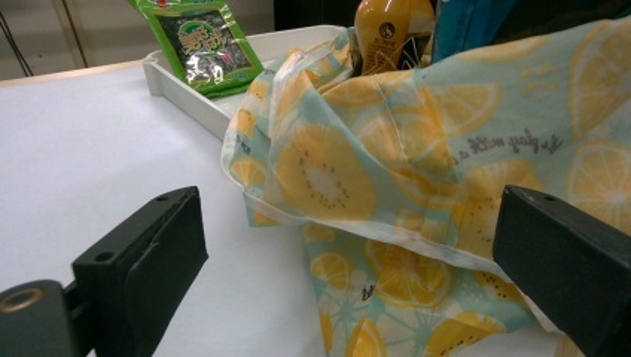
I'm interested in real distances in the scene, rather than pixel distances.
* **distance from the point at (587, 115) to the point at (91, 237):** 0.277 m
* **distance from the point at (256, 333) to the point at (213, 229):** 0.081 m
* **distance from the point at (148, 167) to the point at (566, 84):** 0.279 m
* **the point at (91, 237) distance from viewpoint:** 0.209 m
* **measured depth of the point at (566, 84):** 0.132 m
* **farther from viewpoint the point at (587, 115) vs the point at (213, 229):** the point at (213, 229)
